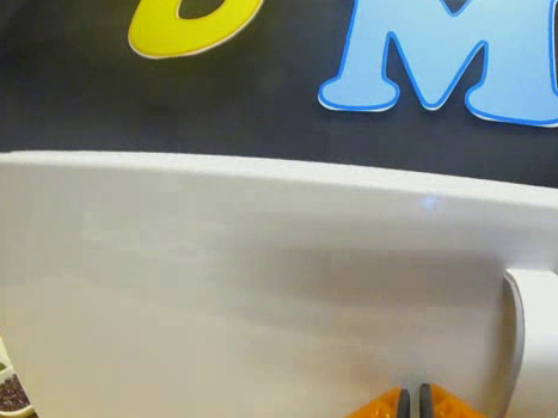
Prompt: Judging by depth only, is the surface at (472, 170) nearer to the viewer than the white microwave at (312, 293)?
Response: no

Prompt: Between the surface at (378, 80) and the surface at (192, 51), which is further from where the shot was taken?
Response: the surface at (192, 51)

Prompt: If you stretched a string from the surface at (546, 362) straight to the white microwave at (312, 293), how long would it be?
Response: ~0.081m

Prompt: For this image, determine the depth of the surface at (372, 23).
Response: ~0.482m

